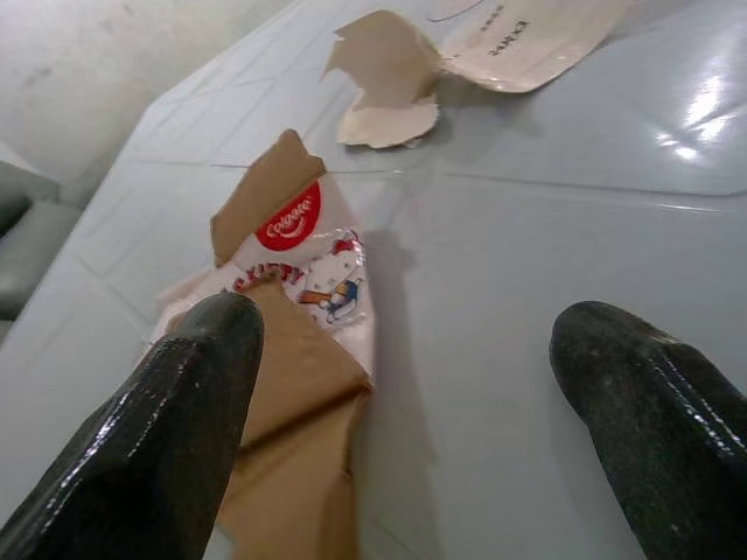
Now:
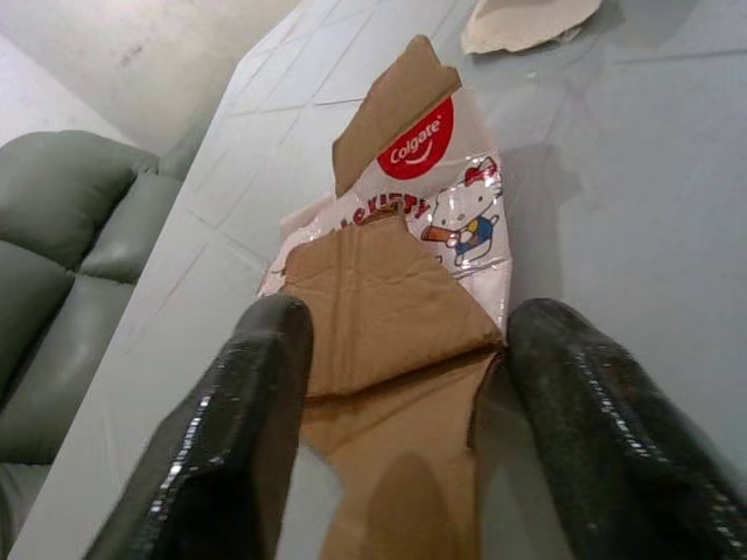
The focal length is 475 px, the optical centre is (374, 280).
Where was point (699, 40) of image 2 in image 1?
[496, 167]
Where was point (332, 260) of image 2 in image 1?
hidden
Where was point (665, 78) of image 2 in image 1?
[471, 195]
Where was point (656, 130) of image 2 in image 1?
[458, 237]
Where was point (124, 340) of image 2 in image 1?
out of view
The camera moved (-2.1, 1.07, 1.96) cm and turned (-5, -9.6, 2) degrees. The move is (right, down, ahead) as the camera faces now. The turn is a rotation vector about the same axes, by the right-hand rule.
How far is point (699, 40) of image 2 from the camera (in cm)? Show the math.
In image 1: (496, 167)
Lens distortion: small
Without the rotation = (496, 167) rotated by (5, 9.6, -2) degrees = (585, 108)
Parallax in x = 585 - 699 = -114 px
Pixels from centre = 585 - 374 = 211 px
Depth = (focal length * move right - pixels from centre * move ahead) / parallax = (475 * (-2.1) - 211 * 1.96) / (-114) = (-997.5 - 413.56) / (-114) = -1411.06 / (-114) = 12.4 cm
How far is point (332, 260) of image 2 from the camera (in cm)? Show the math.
In image 1: hidden, so can't triangulate
Depth ≈ 16.7 cm
